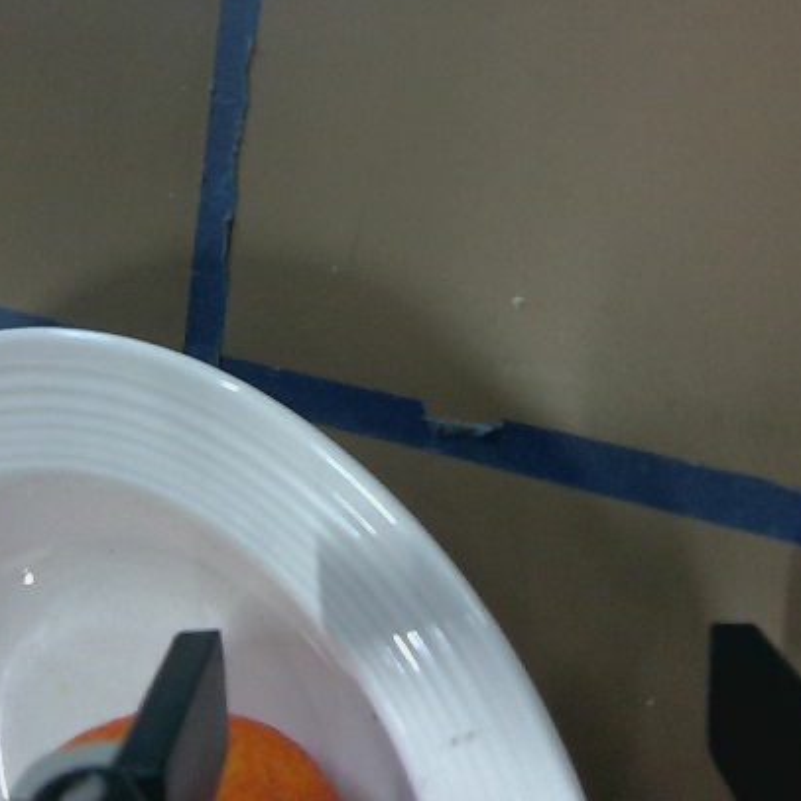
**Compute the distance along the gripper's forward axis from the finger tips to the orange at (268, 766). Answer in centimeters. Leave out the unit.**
2

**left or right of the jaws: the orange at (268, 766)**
left

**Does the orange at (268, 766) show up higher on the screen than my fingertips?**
no

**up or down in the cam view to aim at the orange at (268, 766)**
down

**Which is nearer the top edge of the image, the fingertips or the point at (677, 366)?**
the point at (677, 366)

